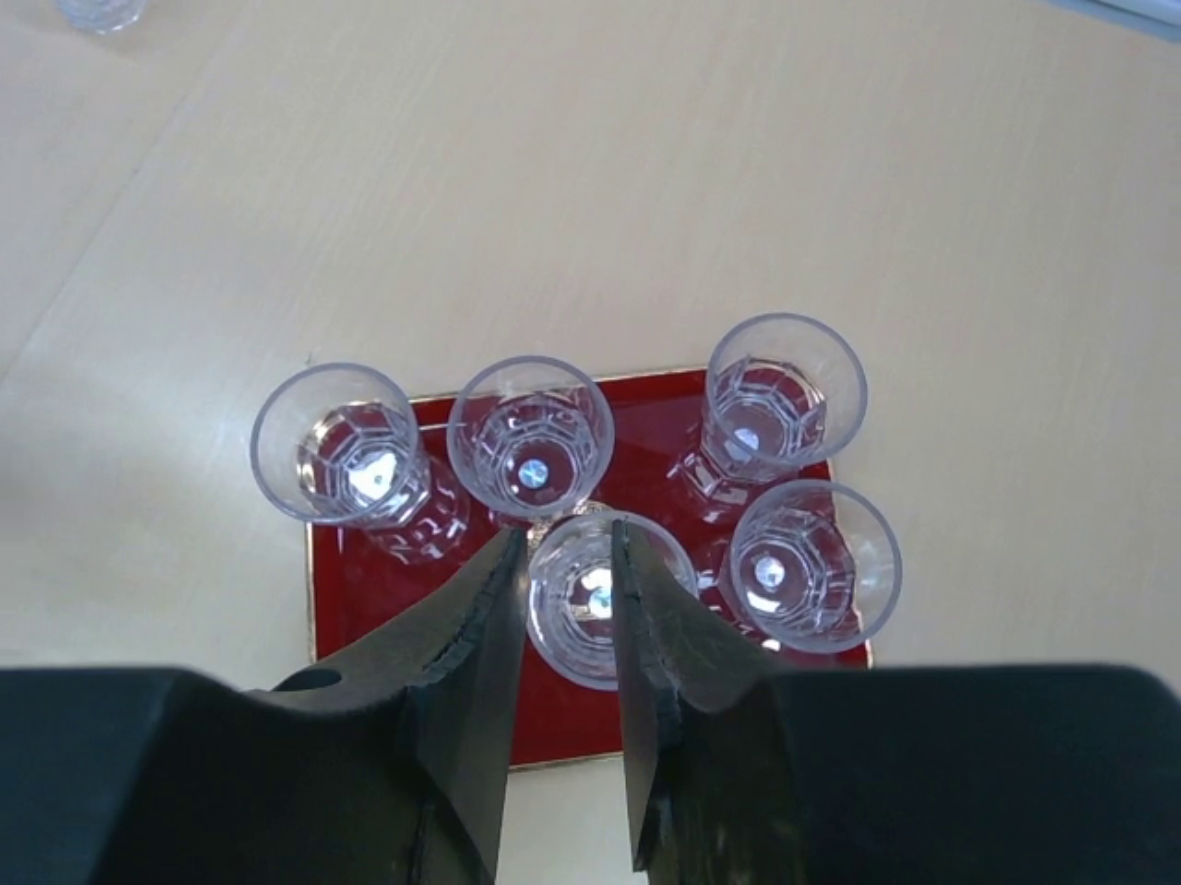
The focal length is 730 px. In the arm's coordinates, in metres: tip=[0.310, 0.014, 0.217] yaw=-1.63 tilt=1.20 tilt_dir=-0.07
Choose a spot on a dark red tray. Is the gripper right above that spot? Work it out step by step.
Dark red tray: at (358, 585)
Spot straight below the gripper: (574, 622)
Gap right in the image ~ -0.098 m
Gap up in the image ~ 0.018 m
Image right, in the arm's axes = (cos(yaw), sin(yaw)) = (cos(-1.63), sin(-1.63)) = (-0.059, -0.998)
Image up, in the arm's axes = (-sin(yaw), cos(yaw)) = (0.998, -0.059)
Move = gap right * image right + gap up * image up = -0.098 * (-0.059, -0.998) + 0.018 * (0.998, -0.059) = (0.024, 0.097) m
Target = tip + move = (0.310, 0.014) + (0.024, 0.097) = (0.334, 0.111) m
Distance to move = sqrt(0.024**2 + 0.097**2) = 0.100 m
Lined up (within 0.02 m)? 0.100 >= 0.02, so no
